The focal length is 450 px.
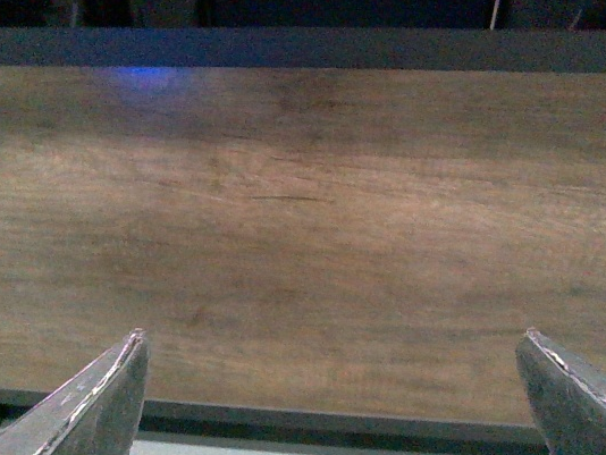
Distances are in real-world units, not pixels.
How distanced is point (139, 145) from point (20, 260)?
0.206 meters

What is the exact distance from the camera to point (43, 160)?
1.416 feet

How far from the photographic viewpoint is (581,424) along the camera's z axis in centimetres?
8.1

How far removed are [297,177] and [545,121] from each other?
0.707 ft

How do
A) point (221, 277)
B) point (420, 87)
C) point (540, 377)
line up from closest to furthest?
point (540, 377) < point (420, 87) < point (221, 277)

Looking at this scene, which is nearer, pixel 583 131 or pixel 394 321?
pixel 583 131

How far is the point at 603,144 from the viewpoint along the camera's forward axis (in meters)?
0.390

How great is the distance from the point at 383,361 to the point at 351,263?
14.3cm

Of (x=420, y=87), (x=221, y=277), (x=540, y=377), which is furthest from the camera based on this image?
(x=221, y=277)

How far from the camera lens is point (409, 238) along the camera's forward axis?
1.460 feet

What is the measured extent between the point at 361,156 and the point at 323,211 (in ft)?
0.213

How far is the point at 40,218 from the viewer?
1.511 ft

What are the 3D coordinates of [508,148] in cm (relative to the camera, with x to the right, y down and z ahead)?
(17.8, -6.9, 39.7)

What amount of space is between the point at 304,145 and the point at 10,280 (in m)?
0.371

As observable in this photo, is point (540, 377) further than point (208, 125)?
No

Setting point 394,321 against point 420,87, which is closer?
point 420,87

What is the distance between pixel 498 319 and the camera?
0.483 m

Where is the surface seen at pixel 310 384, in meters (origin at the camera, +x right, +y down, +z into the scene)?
(0.009, 0.195, 0.556)

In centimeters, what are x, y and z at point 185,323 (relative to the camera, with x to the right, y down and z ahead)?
(-13.7, 11.2, 51.9)

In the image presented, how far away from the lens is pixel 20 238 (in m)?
0.474

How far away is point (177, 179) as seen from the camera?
43.3 centimetres

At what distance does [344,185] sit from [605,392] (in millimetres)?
352

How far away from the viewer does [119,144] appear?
1.380ft
